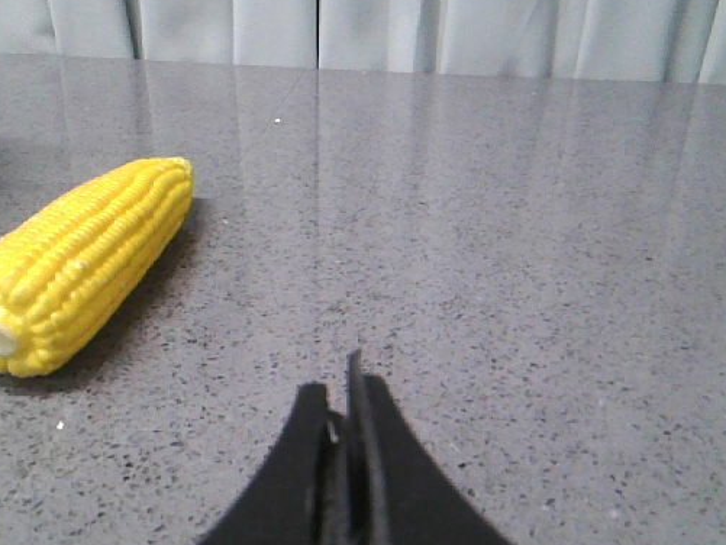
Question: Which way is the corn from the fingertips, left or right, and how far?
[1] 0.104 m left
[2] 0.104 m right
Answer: 1

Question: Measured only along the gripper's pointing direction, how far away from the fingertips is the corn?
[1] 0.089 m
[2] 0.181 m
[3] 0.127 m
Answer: 3

